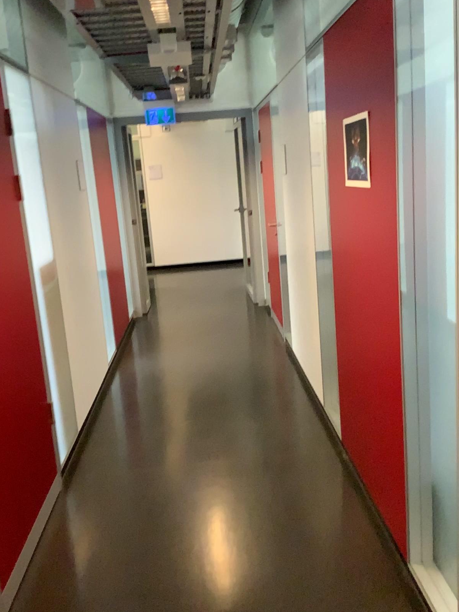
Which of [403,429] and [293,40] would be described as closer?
[403,429]

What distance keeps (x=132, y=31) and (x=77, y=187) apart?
52.1 inches

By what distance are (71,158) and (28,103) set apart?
95 cm

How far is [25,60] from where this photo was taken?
10.9ft

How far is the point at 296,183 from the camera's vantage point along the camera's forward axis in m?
4.20

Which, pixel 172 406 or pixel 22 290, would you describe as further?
pixel 172 406

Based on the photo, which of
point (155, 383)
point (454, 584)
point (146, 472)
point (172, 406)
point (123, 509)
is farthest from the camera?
point (155, 383)

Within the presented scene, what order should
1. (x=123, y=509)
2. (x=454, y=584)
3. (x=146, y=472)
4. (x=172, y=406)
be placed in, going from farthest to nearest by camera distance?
(x=172, y=406) → (x=146, y=472) → (x=123, y=509) → (x=454, y=584)

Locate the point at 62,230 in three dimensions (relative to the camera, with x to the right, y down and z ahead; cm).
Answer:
(-105, -48, 385)

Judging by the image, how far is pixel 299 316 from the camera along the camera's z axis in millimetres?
4410

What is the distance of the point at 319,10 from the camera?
3.46 m

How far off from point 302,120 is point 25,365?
2350 mm

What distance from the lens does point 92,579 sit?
2.47 m

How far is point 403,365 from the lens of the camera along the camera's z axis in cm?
215

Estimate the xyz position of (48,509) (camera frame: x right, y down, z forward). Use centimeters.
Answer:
(-87, 98, 300)

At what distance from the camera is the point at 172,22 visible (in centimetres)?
278

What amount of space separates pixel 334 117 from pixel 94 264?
2.34 m

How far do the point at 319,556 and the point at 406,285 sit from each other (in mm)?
1193

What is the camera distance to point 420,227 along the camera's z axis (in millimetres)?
2026

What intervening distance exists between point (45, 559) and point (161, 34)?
102 inches

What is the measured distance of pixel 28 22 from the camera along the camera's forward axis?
3.45 meters

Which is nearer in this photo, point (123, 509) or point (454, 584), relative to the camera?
point (454, 584)

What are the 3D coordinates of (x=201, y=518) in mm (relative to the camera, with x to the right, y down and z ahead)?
(-129, 980, 2868)
